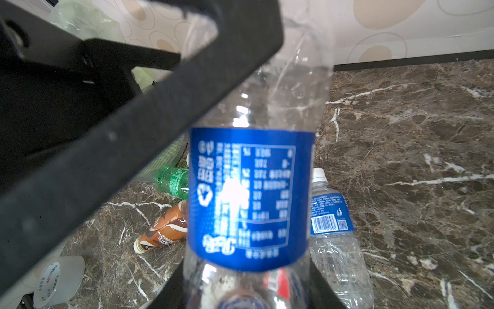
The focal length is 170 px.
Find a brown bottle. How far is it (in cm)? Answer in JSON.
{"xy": [167, 231], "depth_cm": 32.2}
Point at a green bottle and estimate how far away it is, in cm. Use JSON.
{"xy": [170, 177], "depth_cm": 36.7}
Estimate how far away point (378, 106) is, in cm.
31.5
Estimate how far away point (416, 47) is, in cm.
33.4
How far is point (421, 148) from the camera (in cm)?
26.6
